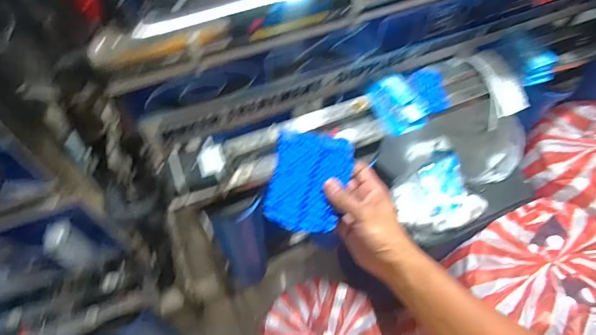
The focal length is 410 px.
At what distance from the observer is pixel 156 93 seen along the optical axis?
0.586 meters

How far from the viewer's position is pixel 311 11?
57.0 cm

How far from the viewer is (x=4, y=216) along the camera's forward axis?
667mm

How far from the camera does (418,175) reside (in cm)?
89.4

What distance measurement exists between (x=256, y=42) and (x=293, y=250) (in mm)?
1222

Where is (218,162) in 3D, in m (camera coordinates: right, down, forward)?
(-0.122, -0.007, 0.635)

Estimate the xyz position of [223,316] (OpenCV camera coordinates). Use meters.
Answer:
(-0.270, 0.542, 1.493)

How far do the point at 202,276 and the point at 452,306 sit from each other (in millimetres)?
1223

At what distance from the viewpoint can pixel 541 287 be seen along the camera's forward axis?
2.589 ft

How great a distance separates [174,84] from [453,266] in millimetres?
660

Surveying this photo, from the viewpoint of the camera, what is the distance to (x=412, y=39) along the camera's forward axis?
0.729 meters

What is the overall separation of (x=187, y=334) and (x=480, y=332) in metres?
1.225

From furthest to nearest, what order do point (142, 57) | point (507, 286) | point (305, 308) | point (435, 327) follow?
point (305, 308), point (507, 286), point (142, 57), point (435, 327)

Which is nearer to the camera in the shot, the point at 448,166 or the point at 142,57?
the point at 142,57

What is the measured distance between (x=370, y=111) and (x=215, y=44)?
31.8cm

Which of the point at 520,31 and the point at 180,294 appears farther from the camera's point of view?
the point at 180,294

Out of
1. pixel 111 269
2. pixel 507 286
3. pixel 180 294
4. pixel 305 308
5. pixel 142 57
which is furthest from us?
pixel 180 294

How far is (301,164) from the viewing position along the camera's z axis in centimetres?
49.5

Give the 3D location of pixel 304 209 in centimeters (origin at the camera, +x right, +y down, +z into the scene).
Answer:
(0.7, 5.1, 49.6)

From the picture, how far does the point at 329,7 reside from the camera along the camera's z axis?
0.579 m

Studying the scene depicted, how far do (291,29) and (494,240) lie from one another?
1.923 ft

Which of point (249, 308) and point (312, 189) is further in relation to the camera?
point (249, 308)

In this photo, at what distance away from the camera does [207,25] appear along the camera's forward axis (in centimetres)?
51.6
